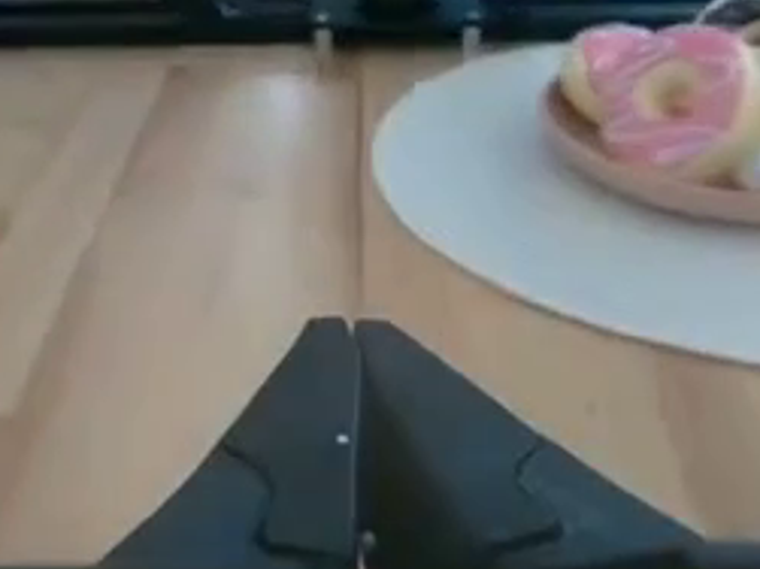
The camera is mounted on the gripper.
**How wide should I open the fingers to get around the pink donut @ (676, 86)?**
0.077 m

